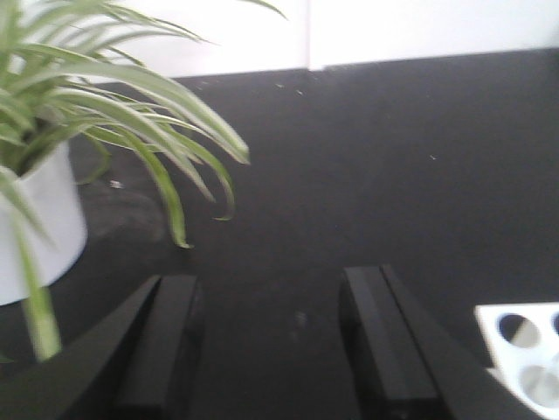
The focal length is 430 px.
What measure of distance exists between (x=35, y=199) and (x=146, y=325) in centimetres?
31.0

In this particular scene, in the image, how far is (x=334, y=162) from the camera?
53.8cm

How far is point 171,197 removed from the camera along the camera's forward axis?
18.64 inches

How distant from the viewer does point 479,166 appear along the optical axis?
51.7cm

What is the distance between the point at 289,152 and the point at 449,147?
0.660 feet

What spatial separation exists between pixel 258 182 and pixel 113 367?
0.44 meters

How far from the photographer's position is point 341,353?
350mm

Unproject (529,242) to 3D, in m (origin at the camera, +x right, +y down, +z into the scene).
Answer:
(0.254, 0.050, 0.425)

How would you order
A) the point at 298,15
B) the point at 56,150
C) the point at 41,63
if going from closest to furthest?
the point at 41,63 < the point at 56,150 < the point at 298,15

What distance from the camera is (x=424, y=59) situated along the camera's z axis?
0.73 metres

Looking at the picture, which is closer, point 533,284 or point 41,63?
point 41,63

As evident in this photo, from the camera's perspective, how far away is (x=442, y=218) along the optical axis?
0.46 meters

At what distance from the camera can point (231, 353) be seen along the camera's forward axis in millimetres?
354

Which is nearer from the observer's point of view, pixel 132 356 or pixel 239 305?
pixel 132 356

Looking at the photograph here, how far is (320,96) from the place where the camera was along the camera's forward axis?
2.172ft

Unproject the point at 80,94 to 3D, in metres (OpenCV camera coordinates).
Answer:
(-0.126, -0.065, 0.289)

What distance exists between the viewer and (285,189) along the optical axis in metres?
0.51

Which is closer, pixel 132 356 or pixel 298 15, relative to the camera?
pixel 132 356

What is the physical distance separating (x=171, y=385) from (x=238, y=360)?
0.28m

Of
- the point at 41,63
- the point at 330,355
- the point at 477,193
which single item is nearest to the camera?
the point at 41,63

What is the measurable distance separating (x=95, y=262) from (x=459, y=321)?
1.125 ft

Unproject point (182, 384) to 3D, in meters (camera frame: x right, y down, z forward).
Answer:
(-0.018, 0.041, 0.092)

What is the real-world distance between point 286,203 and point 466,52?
0.48m
